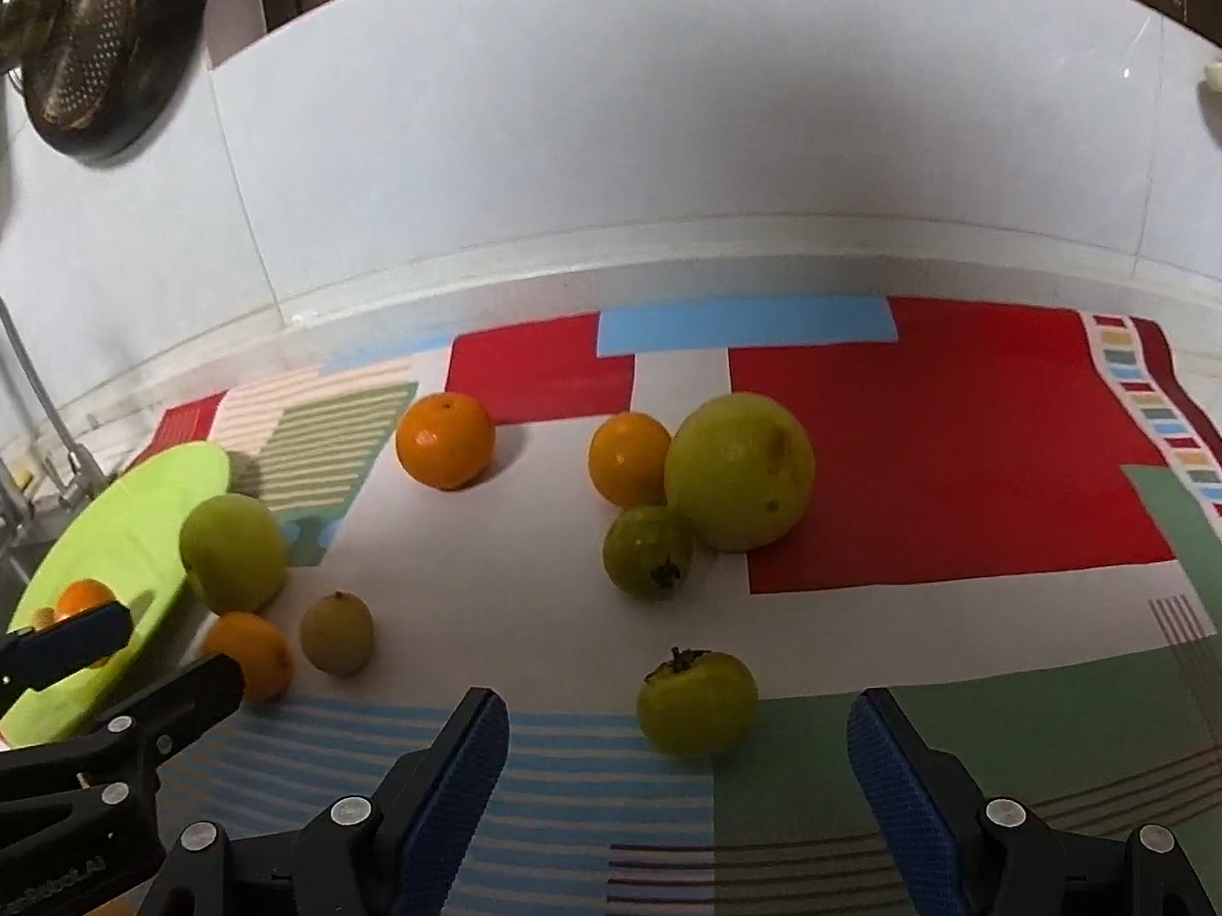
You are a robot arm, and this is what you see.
Would pulling the small tan fruit located at (339,621) toward the green apple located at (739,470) mean dragging it to the right in the image?
=> yes
To crop this photo so the small tan fruit located at (339,621) stays in but the green apple is cut off, which side should I trim from, right or left?
=> right
If you index the photo as a matrix with rows counted from the top, does the small tan fruit located at (339,621) sit in an earlier row than the green apple?
=> no
Ranking the objects by how close they appear to the image's bottom edge, closest first, does the green apple rank above the small tan fruit located at (339,621)?
=> no
